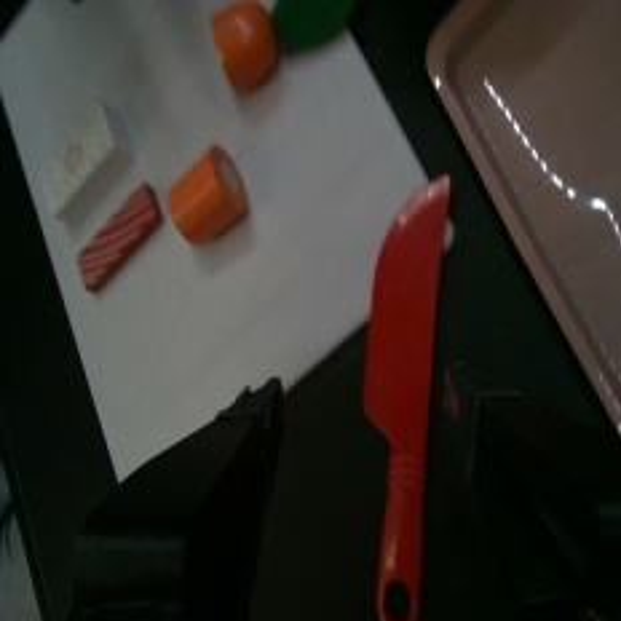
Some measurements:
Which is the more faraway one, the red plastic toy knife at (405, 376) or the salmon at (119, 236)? The salmon.
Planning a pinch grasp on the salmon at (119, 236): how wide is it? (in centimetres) 2.9 centimetres.
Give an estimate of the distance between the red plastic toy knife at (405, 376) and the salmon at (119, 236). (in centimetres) 23.3 centimetres.
